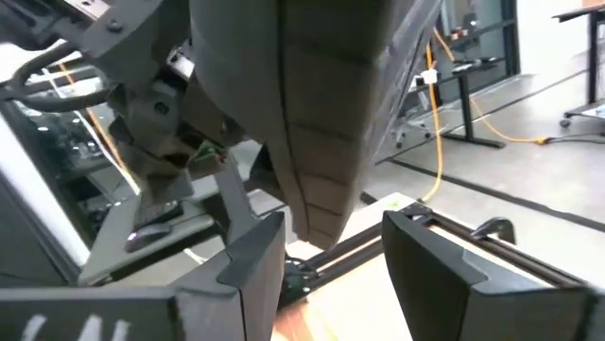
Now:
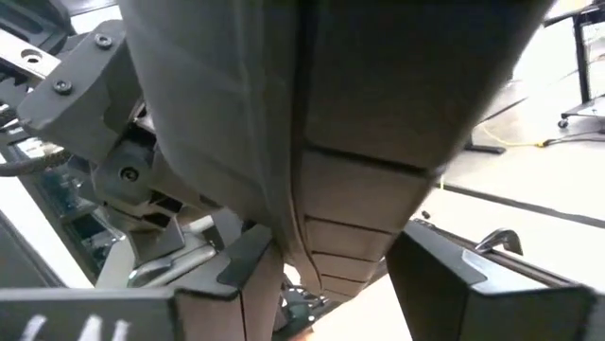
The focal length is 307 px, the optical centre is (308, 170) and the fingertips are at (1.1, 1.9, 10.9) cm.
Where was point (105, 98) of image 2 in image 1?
[151, 36]
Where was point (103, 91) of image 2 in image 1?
[150, 30]
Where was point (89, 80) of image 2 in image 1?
[137, 21]
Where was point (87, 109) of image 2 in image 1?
[135, 44]
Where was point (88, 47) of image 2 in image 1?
out of view
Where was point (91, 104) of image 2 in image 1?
[138, 41]
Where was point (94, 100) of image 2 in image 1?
[141, 38]
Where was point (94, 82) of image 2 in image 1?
[142, 23]
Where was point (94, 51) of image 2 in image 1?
[141, 0]
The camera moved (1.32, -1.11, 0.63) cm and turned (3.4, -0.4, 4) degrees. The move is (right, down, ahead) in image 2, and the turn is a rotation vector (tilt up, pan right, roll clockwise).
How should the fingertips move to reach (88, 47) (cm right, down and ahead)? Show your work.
Same point in image 1: out of view, so can't triangulate
Depth by eye: about 12.5 cm
Right of the camera: about -9.1 cm
Down from the camera: about -5.1 cm
Offset = (right, down, depth) - fingertips = (-9.1, -5.1, 12.5) - (1.1, 1.9, 10.9) = (-10.2, -7.0, 1.6) cm
Between the fingers? no
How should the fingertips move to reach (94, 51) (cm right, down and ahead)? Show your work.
Same point in image 1: (141, 0)
Lens distortion: small
Without the rotation = (141, 0) rotated by (-3.4, 0.4, -4) degrees = (138, 35)
Disparity in x = 138 - 94 = 44 px
Pixels from centre = 138 - 308 = -170 px
Depth = (focal length * move right - pixels from centre * move ahead) / disparity = (307 * 1.32 - (-170) * 0.63) / 44 = (405.24 - (-107.1)) / 44 = 512.34 / 44 = 11.6 cm
Right of the camera: about -8.2 cm
Down from the camera: about -4.6 cm
Offset = (right, down, depth) - fingertips = (-8.2, -4.6, 11.6) - (1.1, 1.9, 10.9) = (-9.3, -6.5, 0.7) cm
Between the fingers? no
